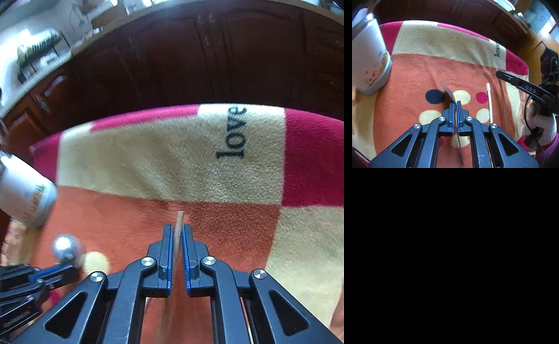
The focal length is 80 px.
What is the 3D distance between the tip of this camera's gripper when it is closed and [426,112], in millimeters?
49

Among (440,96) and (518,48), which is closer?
(440,96)

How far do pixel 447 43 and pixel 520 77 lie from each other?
0.337m

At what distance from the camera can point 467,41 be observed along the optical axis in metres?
0.183

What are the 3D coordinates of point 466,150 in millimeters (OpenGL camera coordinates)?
(23, -123, -111)

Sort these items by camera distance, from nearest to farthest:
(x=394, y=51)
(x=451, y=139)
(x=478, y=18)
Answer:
(x=451, y=139) < (x=394, y=51) < (x=478, y=18)

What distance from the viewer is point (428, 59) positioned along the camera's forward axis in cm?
16.0

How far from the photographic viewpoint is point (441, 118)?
0.081 metres

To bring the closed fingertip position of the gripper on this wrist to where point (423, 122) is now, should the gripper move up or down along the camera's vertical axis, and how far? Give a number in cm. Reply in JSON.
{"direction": "down", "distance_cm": 2.6}

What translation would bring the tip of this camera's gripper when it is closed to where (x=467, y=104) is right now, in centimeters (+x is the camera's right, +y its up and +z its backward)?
(2.5, -0.5, -2.1)

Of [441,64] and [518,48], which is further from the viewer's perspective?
[518,48]

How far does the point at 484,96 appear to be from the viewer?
174 millimetres

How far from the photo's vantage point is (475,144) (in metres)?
0.047

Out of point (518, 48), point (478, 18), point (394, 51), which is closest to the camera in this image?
point (394, 51)

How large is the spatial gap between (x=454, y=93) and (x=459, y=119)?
75 mm

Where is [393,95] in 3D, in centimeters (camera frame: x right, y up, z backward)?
(-10.9, -1.9, -11.2)

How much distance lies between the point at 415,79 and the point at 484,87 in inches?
6.17

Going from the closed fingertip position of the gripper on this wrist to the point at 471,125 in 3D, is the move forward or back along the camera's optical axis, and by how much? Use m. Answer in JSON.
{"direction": "back", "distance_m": 0.058}

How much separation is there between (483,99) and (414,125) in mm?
149

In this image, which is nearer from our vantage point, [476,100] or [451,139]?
[451,139]

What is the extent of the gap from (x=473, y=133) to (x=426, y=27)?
0.717 feet

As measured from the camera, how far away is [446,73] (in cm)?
16.5

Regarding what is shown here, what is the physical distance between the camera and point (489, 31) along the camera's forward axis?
0.702 m

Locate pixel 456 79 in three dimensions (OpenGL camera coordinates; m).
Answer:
(0.005, 0.010, -0.168)

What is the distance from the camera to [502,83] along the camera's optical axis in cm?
21.8

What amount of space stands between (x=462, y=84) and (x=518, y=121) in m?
0.227

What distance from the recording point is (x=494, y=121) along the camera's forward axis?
0.510 feet
